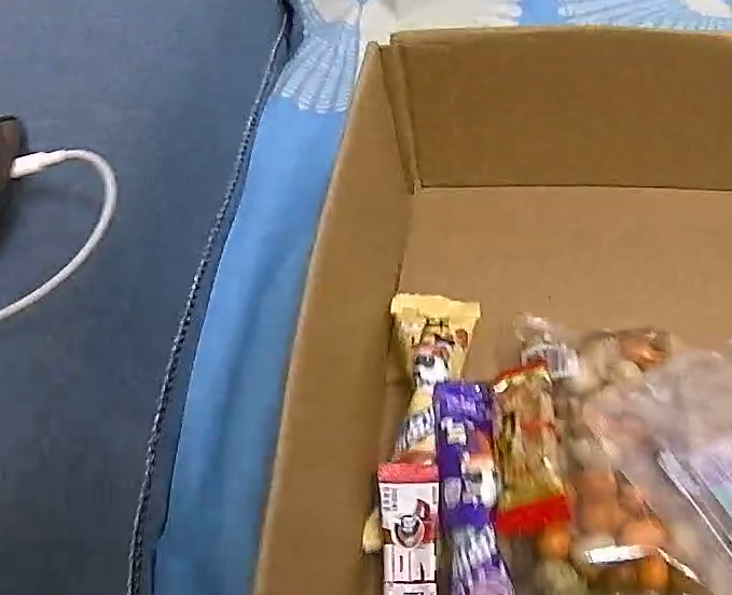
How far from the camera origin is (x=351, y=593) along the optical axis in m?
0.29

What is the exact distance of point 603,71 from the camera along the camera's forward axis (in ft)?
1.24

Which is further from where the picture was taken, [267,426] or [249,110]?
[249,110]

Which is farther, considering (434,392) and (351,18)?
(351,18)

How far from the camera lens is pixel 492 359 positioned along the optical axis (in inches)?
14.61

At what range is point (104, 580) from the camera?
31.0 cm

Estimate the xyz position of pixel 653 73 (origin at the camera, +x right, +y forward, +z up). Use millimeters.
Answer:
(138, 373, 116)

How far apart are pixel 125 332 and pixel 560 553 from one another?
0.21 meters

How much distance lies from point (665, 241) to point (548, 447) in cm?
16.5

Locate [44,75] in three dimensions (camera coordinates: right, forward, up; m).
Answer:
(-0.176, 0.402, 0.124)

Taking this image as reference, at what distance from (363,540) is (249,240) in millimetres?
240

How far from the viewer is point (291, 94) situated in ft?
1.94

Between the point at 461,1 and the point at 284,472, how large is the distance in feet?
1.62

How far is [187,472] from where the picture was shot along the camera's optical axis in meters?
0.39

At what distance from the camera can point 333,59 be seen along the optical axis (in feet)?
2.02

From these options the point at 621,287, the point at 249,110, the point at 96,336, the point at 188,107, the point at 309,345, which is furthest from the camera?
the point at 249,110

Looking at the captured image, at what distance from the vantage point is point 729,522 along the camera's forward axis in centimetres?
27.5

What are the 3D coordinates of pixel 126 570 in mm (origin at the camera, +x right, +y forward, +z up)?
(-108, 327, -115)

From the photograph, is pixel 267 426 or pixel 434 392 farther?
pixel 267 426

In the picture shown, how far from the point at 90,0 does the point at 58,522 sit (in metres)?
0.32

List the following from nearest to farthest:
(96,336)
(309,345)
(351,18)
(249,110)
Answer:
(309,345), (96,336), (249,110), (351,18)

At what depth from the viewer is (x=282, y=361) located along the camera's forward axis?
1.395ft

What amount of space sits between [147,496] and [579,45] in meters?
0.30
